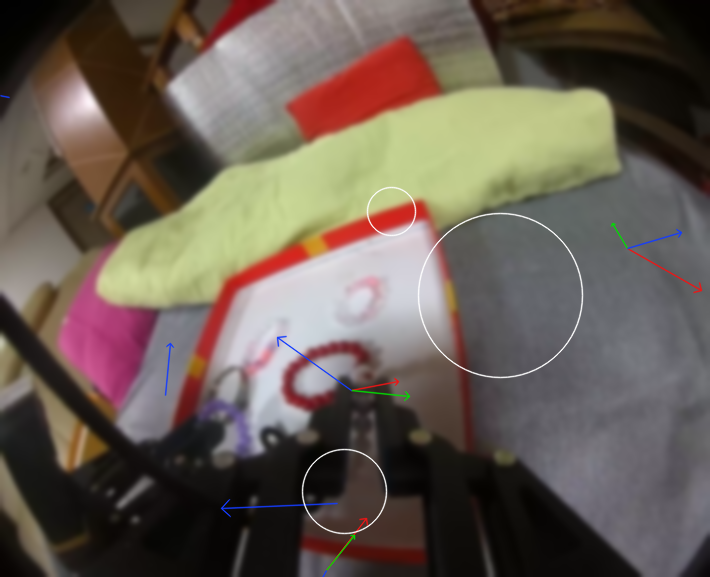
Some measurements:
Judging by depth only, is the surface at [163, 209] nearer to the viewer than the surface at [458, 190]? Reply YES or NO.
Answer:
NO
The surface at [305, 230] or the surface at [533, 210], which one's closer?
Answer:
the surface at [533, 210]
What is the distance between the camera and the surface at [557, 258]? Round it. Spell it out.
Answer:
seventeen centimetres
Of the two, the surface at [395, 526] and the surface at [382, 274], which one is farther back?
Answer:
the surface at [382, 274]
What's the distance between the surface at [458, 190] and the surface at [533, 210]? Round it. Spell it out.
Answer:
eight centimetres
